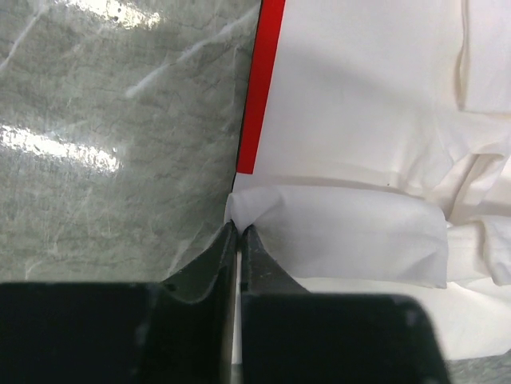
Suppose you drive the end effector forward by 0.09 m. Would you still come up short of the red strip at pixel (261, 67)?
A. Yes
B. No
B.
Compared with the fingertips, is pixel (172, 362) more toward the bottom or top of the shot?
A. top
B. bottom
B.
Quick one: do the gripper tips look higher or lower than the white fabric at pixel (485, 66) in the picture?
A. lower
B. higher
A.
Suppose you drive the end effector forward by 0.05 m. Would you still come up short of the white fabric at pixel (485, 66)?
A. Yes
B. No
A.
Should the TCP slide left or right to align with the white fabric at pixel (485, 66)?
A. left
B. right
B.
